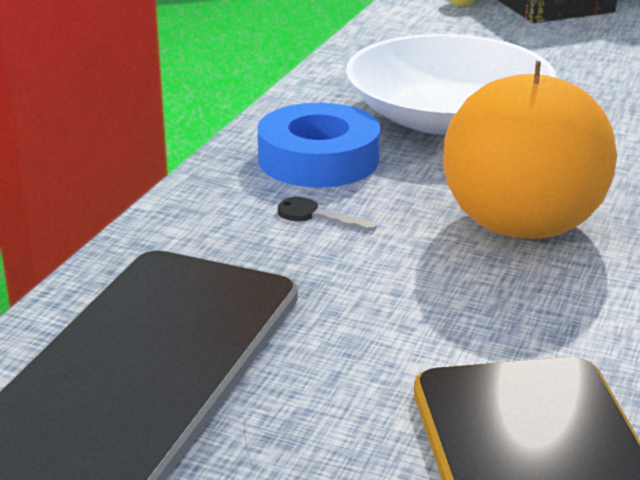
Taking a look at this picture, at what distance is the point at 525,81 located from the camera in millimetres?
532

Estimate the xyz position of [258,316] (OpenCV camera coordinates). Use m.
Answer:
(-0.025, 0.031, 0.483)

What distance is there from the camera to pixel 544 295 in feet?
1.68

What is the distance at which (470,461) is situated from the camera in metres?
0.41

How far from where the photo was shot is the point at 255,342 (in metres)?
0.47

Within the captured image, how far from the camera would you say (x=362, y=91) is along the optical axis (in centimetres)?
63.8

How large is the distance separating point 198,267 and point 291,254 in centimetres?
4.8

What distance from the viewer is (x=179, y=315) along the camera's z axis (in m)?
0.48

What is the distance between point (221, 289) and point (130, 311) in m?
0.04

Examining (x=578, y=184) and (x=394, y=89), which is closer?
(x=578, y=184)

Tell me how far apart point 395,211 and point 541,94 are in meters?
0.10

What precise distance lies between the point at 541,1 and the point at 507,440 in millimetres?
460

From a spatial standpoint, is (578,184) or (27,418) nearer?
(27,418)

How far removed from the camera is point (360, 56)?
26.94 inches

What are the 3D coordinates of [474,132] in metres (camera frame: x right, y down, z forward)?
(0.068, -0.047, 0.523)

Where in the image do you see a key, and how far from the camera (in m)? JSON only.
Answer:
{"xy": [311, 210], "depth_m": 0.572}

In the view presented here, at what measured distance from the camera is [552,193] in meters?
0.51

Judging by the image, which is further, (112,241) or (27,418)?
(112,241)
